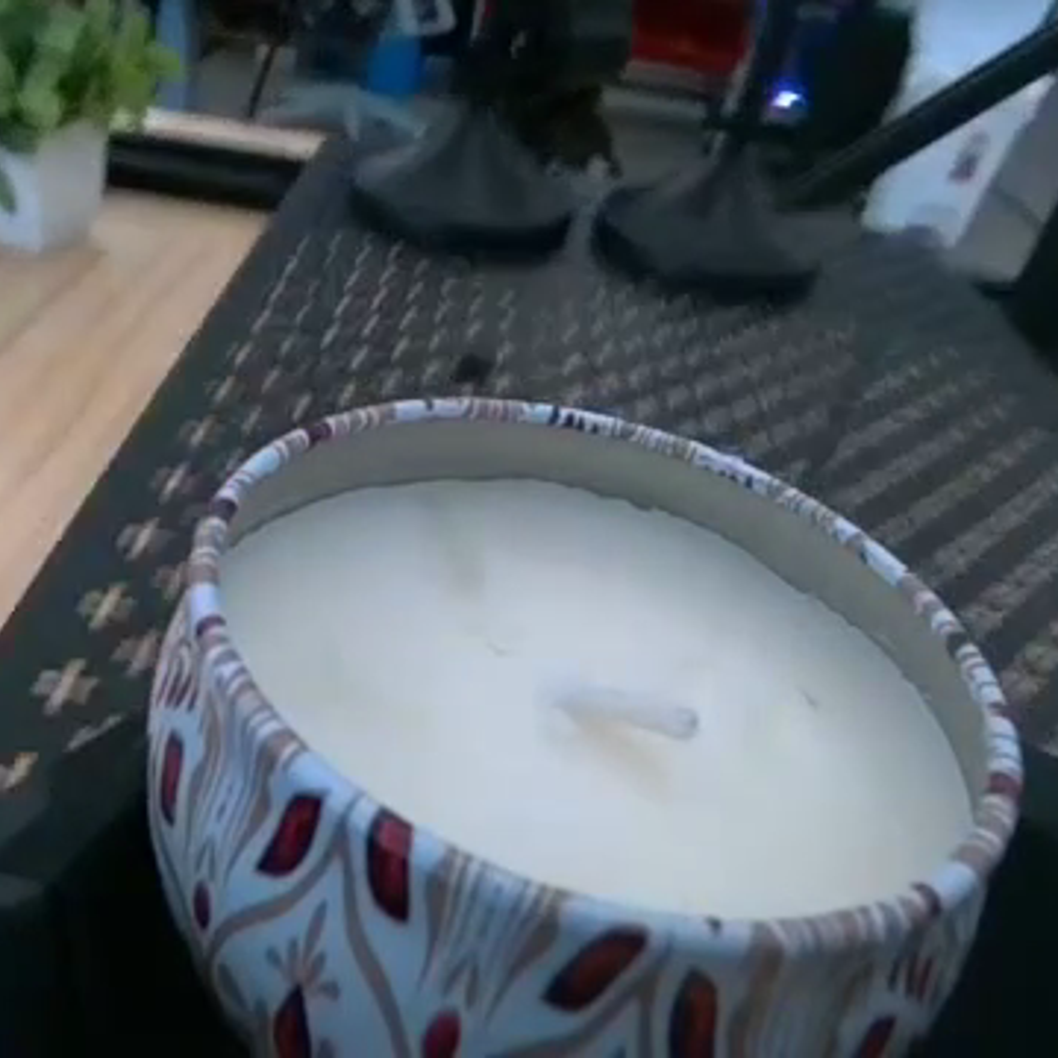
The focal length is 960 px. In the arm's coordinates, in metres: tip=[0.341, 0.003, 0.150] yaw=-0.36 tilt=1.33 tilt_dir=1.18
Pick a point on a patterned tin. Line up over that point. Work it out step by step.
Patterned tin: pixel (586, 733)
Spot straight below the gripper: (533, 704)
Offset right in the picture ≈ 0.000 m
Offset up in the picture ≈ -0.022 m
Picture right, in the arm's axes = (cos(yaw), sin(yaw)) = (cos(-0.36), sin(-0.36)) = (0.936, -0.352)
Picture up, in the arm's axes = (-sin(yaw), cos(yaw)) = (0.352, 0.936)
Move = offset right * picture right + offset up * picture up = 0.000 * (0.936, -0.352) + (-0.022) * (0.352, 0.936) = (-0.008, -0.021) m
Goal = tip + move = (0.341, 0.003) + (-0.008, -0.021) = (0.333, -0.018) m
Length of the move = sqrt((-0.008)^2 + (-0.021)^2) = 0.022 m
Lined up to begin with (within 0.02 m)? 0.022 >= 0.02, so no
